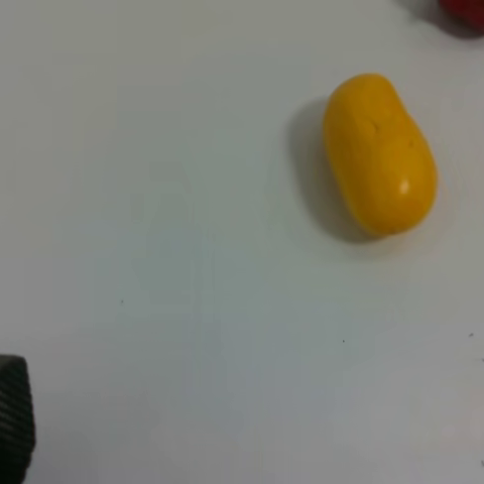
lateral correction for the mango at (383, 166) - Right
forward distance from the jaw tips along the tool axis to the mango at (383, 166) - 244 mm
